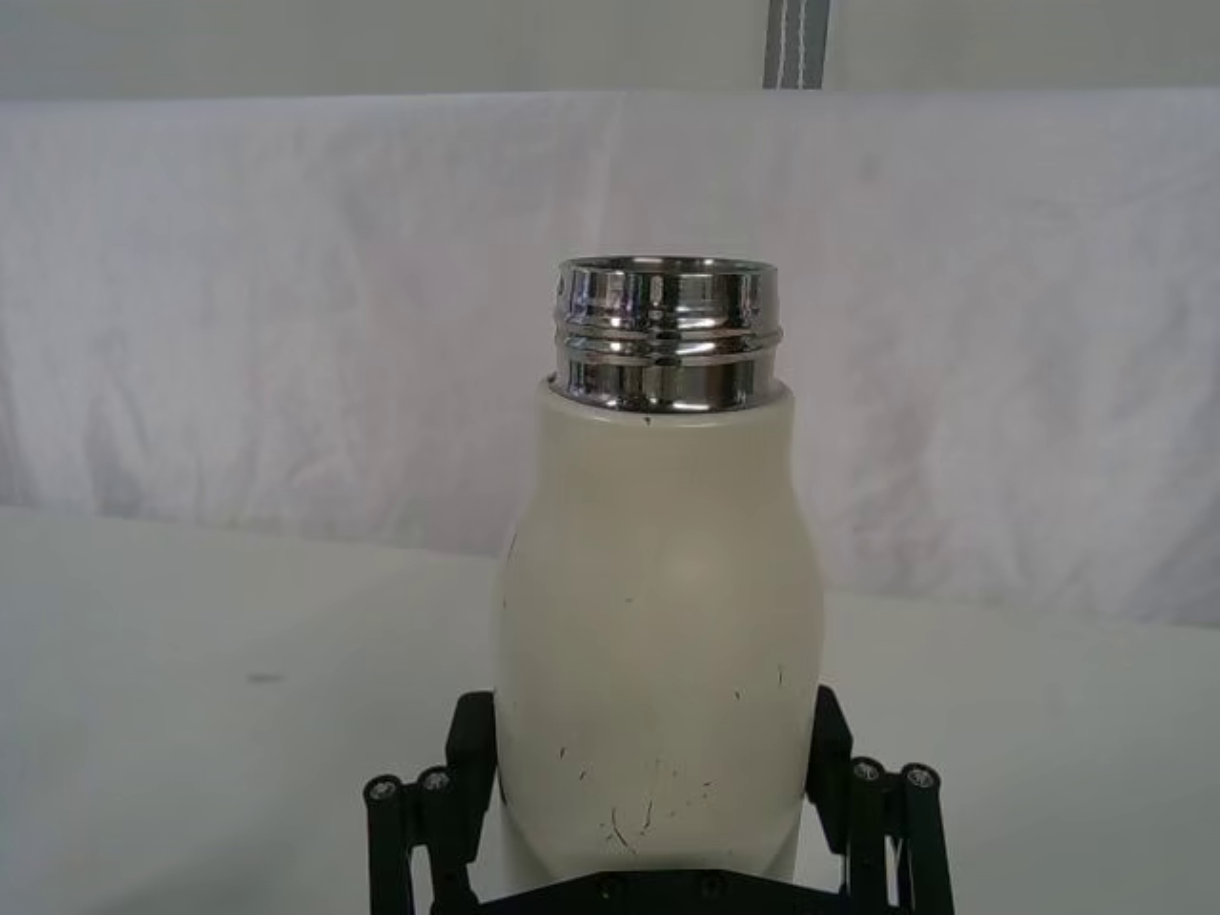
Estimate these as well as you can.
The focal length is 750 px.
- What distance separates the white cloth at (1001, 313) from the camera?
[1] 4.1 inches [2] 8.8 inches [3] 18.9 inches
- 3
